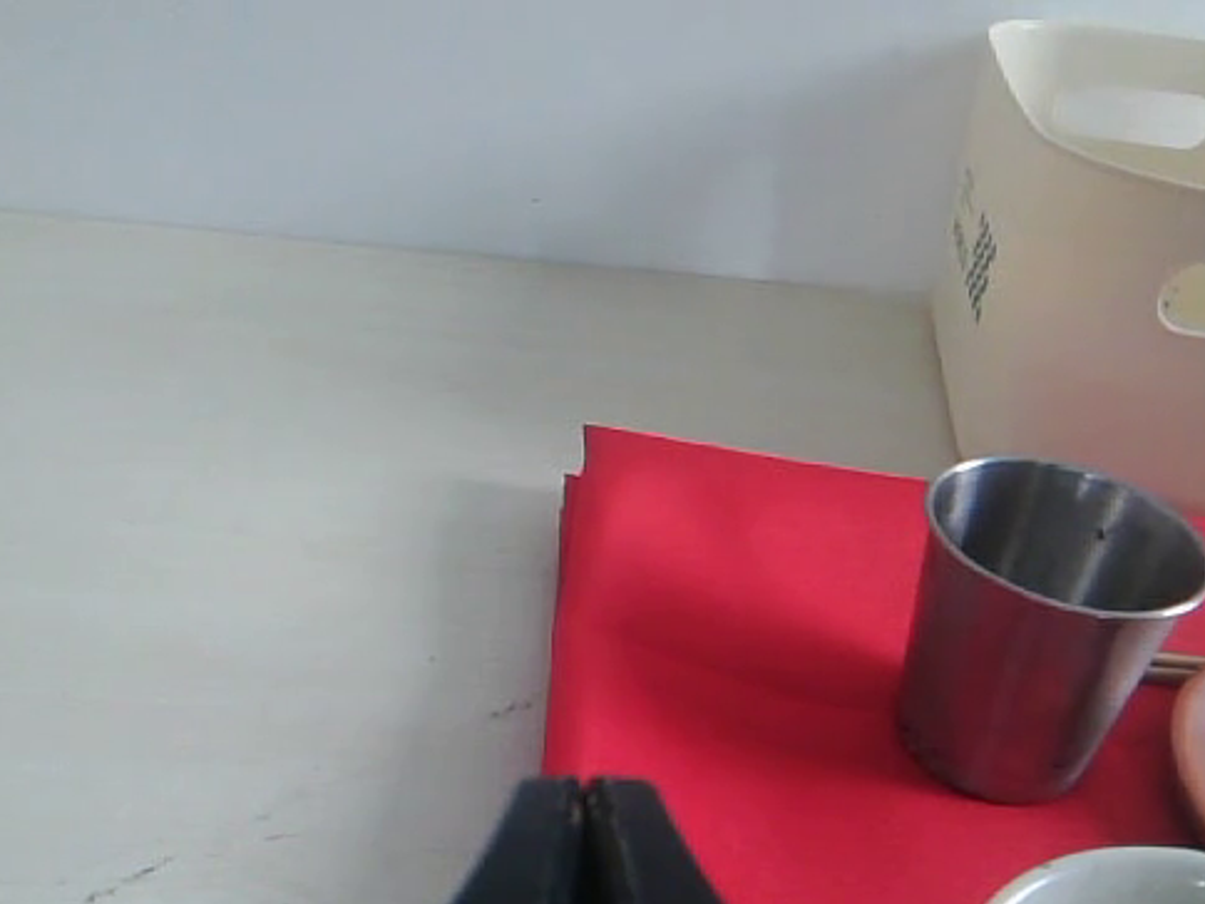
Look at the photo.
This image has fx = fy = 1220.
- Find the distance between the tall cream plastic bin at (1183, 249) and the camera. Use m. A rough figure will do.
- I'd say 0.42 m.
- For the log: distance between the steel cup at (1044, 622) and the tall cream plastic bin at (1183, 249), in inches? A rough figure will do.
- My estimate is 7 in.
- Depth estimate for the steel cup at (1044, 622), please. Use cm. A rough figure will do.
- It's about 31 cm away.
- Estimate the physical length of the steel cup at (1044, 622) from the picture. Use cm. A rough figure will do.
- 10 cm, roughly.
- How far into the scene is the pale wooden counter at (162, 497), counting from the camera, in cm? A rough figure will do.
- I'd estimate 47 cm.
